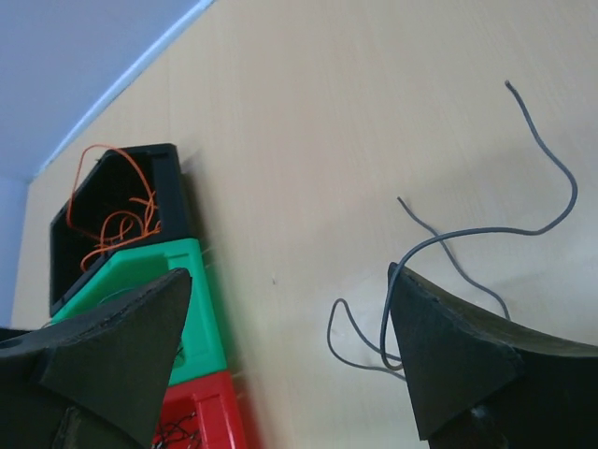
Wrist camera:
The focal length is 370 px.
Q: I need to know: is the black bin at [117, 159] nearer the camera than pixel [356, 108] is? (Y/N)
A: N
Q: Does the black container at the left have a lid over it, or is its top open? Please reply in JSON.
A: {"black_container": "open"}
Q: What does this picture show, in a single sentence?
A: A gripper's dark fingers are above a light tabletop with loose grey cords on the right and a row of black, green and red containers on the left.
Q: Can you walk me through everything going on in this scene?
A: Dark gripper fingers reach in from the bottom of the view over a pale, wood-toned surface, and grey cord-like strands curl around the one on the right. On the left, a black, a green and a red container stand in a row, with orange strands in the black one and dark strands in the red one. A pale bluish surface fills the upper left corner.
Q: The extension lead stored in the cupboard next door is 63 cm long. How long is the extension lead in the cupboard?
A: 63 cm
